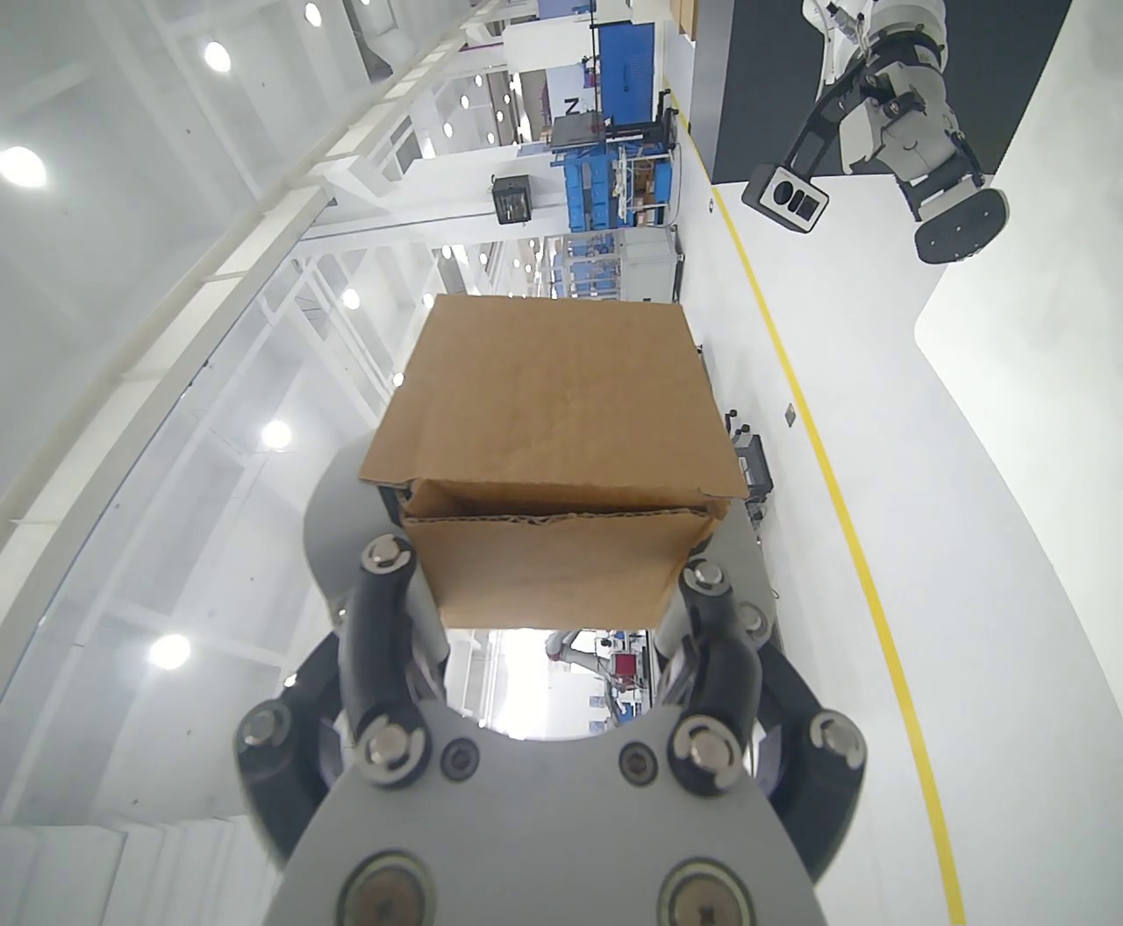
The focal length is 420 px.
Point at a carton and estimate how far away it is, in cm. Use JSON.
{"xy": [550, 414], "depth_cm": 10.6}
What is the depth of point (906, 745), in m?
1.536
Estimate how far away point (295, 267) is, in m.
6.356
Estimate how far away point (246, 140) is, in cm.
519.5
